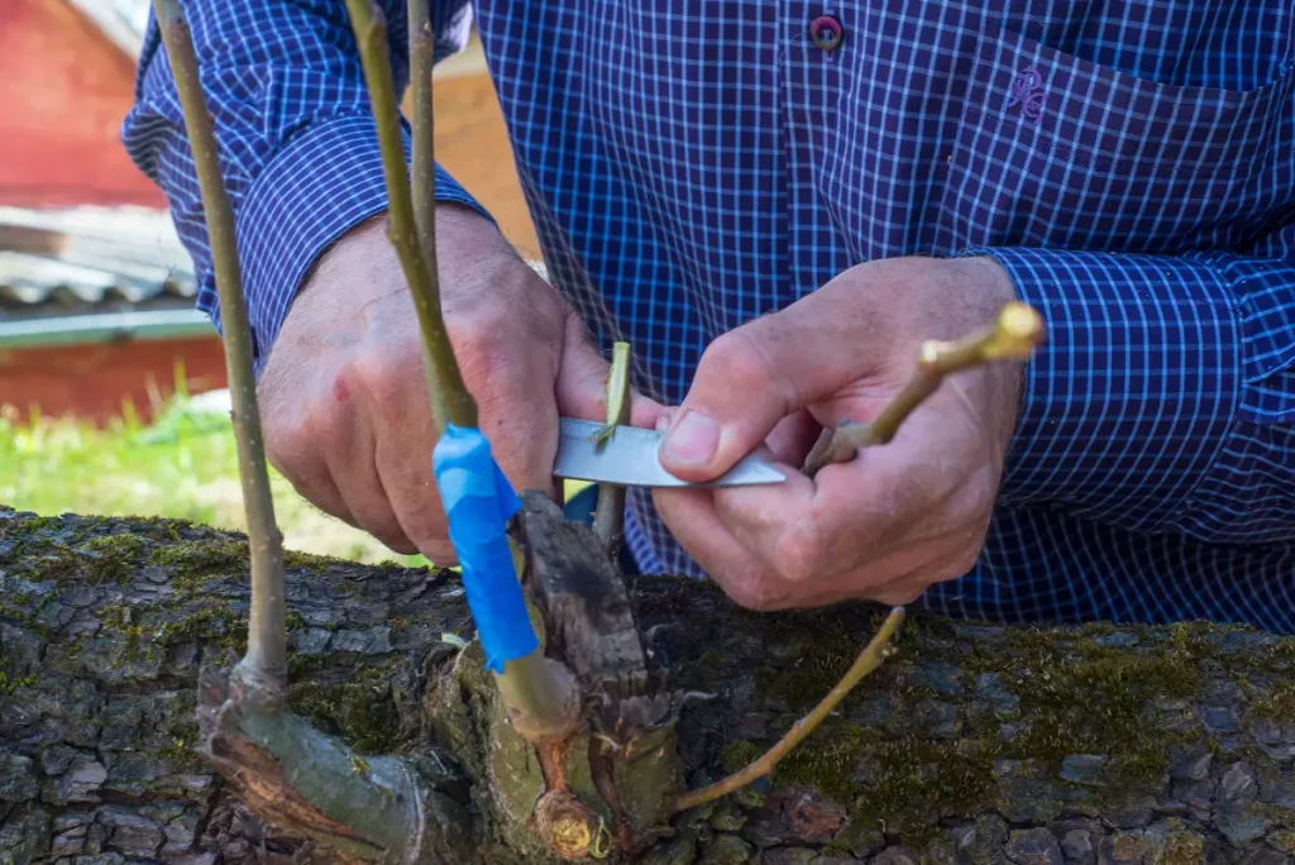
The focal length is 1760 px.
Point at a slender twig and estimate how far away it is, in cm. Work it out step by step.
Pixel: (930, 376)
Endpoints: (803, 469), (1036, 314)
Size in pixels = sqrt((1036 - 803)**2 + (469 - 314)**2) = 280 px
Physical size ~ 6.6 cm
Distance = focal length * physical size / size in pixels = 1760 * 6.6 / 280 = 41.5 cm
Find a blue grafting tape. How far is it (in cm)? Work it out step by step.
Pixel: (483, 543)
Endpoints: (457, 426), (511, 659)
Size in pixels = sqrt((511 - 457)**2 + (659 - 426)**2) = 239 px
Physical size ~ 6.3 cm
Distance = focal length * physical size / size in pixels = 1760 * 6.3 / 239 = 46.4 cm
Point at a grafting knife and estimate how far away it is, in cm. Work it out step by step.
Pixel: (636, 458)
Endpoints: (558, 448), (784, 479)
Size in pixels = sqrt((784 - 558)**2 + (479 - 448)**2) = 228 px
Physical size ~ 8.0 cm
Distance = focal length * physical size / size in pixels = 1760 * 8.0 / 228 = 61.8 cm
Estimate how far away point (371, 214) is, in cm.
69.3
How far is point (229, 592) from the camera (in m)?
0.601
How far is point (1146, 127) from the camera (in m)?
0.665
